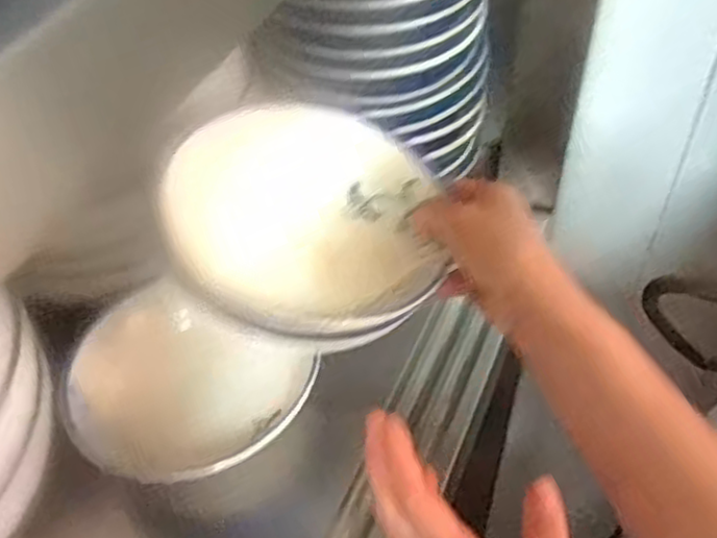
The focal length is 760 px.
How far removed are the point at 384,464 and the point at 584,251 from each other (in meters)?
0.499

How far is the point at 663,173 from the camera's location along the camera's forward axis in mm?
729

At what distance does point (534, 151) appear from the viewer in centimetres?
65.4

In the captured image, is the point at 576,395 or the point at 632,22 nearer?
the point at 576,395

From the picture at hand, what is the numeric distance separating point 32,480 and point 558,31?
480 millimetres

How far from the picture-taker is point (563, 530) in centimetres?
33.7

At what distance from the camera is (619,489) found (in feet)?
1.242

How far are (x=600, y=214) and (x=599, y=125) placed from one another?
0.098 meters

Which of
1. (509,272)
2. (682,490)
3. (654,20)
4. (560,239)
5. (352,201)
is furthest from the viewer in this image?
(560,239)

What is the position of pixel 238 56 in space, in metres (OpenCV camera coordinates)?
(-0.084, -0.149, 0.535)

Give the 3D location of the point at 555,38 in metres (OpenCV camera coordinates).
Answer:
(0.153, -0.178, 0.588)

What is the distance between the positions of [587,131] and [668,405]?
427 mm

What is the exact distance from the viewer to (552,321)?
1.281 ft

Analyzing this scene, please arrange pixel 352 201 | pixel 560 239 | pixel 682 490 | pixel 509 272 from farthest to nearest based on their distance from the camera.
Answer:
pixel 560 239, pixel 352 201, pixel 509 272, pixel 682 490

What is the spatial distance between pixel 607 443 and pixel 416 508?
0.103 meters

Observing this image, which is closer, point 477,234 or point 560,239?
point 477,234

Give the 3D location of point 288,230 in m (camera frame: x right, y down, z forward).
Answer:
(-0.046, -0.025, 0.500)

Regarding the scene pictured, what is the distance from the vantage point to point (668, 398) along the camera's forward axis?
36.8cm

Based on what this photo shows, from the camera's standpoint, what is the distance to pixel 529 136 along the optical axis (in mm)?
647

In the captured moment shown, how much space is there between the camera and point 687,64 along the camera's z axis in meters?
0.651

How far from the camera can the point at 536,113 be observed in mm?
632

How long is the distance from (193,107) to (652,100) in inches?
16.38

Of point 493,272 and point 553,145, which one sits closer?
point 493,272
